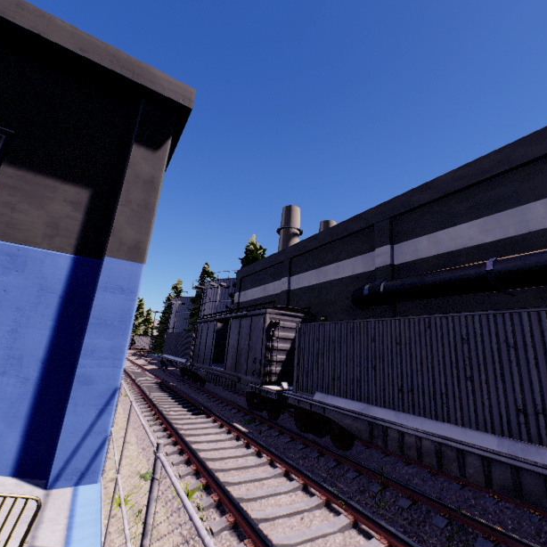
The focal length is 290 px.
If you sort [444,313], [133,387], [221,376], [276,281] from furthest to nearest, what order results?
[276,281] → [133,387] → [221,376] → [444,313]

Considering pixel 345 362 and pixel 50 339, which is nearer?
pixel 50 339

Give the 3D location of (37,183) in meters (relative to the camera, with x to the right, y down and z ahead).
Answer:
(-5.92, -2.25, 7.15)

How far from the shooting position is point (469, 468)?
226 inches

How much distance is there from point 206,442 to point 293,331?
6.24m

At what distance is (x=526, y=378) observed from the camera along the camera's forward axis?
534 cm

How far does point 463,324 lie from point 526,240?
19.1 feet

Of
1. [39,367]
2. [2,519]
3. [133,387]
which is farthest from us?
[133,387]

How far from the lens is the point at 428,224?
12796 millimetres

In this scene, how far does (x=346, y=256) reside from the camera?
55.7ft

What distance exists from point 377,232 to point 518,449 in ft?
36.9

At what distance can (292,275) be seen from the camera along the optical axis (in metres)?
21.5

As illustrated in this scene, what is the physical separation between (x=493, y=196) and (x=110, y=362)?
544 inches

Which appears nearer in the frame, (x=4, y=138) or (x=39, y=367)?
(x=39, y=367)

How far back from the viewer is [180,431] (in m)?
9.81

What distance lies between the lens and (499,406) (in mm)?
5589

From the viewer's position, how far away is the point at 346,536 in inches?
199

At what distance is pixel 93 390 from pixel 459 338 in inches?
331

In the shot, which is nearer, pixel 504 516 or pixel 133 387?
pixel 504 516

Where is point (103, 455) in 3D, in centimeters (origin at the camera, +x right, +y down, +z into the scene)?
(-381, 409, 646)

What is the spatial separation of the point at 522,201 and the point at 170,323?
2255 inches

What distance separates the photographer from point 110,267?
7.20m

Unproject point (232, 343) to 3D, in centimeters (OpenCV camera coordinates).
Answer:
(-233, 394, 1610)
